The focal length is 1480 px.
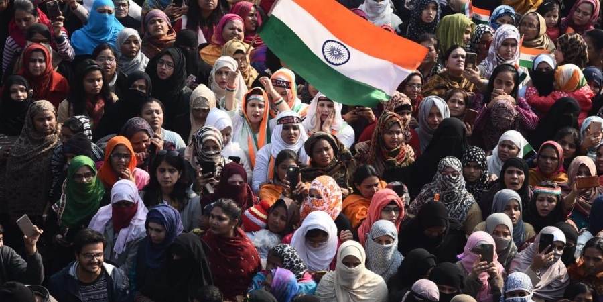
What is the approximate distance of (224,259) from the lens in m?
11.1

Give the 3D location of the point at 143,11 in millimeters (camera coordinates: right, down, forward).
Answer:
(-1633, -1439, 15234)

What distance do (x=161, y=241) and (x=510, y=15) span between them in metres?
5.89

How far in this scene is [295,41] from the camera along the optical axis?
11.9 metres

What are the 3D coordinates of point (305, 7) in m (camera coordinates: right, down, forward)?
(0.03, -1.16, 11.98)

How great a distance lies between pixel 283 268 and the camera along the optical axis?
10.8 meters

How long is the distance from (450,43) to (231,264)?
4.96 meters

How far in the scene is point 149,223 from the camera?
1108 centimetres

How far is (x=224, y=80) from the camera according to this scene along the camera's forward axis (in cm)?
1355

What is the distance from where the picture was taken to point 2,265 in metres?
10.9

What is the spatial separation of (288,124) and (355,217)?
1120mm

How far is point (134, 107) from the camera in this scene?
1298 centimetres

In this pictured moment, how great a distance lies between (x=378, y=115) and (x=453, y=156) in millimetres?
1157

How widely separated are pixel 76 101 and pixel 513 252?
4131 mm

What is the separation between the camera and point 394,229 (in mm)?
11266

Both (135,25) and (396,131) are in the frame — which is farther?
(135,25)

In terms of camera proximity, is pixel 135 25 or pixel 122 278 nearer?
pixel 122 278

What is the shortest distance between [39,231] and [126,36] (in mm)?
3572

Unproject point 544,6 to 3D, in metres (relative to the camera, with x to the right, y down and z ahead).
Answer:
(2.65, -1.57, 16.12)

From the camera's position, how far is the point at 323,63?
11969 millimetres

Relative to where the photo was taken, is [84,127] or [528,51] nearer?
[84,127]
